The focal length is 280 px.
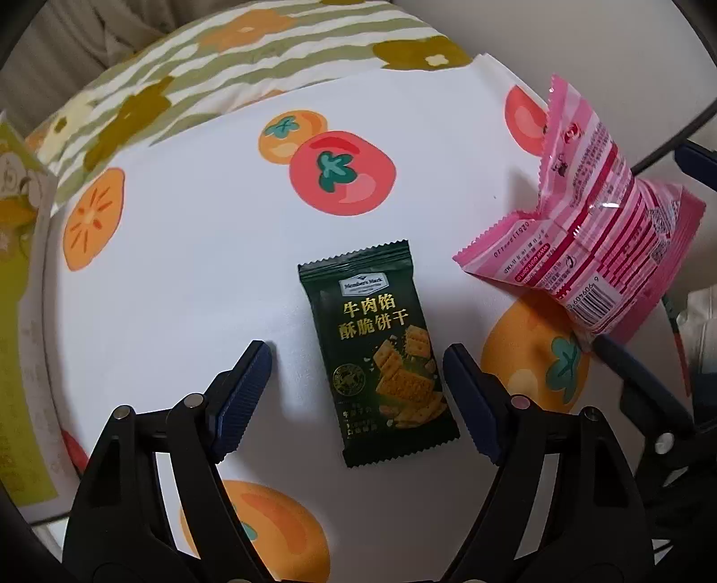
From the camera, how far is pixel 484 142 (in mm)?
159

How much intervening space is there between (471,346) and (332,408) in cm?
7.2

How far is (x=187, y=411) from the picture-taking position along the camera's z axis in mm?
65

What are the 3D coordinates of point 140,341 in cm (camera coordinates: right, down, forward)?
(-11.9, 3.5, 11.4)

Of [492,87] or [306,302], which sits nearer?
[306,302]

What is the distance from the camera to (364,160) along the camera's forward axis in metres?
0.151

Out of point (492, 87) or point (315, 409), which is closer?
point (315, 409)

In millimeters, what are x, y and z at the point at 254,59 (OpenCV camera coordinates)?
(-235, -490, 448)

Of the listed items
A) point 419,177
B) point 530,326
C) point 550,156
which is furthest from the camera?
point 419,177

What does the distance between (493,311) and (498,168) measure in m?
0.094

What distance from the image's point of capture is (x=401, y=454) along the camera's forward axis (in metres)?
0.106

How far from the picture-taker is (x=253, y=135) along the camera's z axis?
154 mm

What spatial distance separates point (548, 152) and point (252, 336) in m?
0.149

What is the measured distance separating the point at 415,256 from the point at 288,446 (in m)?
0.110

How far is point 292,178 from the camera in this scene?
0.146 meters

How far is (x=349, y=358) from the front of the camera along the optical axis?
0.117 metres

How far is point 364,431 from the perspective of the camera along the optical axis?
10.8 cm
